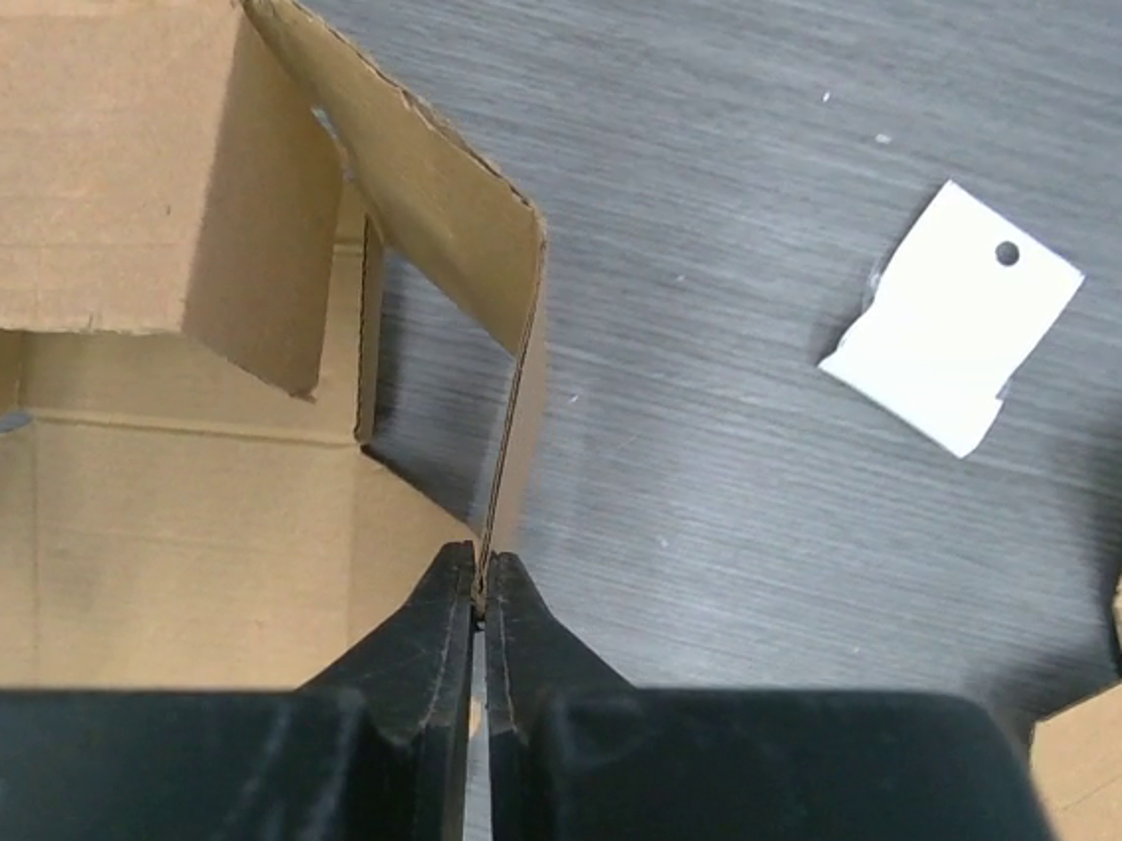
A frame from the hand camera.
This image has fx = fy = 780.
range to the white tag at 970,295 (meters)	0.234
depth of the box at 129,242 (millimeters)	119
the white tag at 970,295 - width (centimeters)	5.0
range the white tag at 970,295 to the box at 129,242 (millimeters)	233
